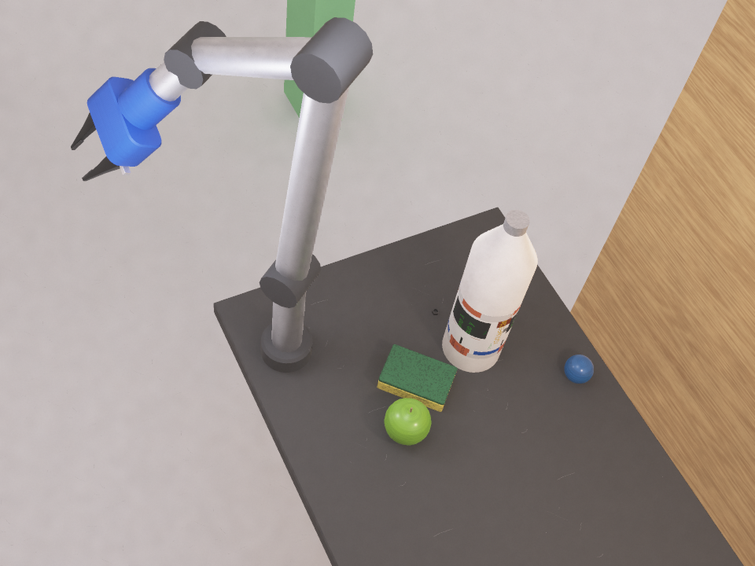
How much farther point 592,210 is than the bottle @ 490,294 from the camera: 1.44 m.
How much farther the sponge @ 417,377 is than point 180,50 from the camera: 0.24 m.
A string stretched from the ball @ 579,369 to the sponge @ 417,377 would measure 0.24 m.
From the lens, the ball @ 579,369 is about 1.40 m away.
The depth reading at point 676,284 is 1.78 m.
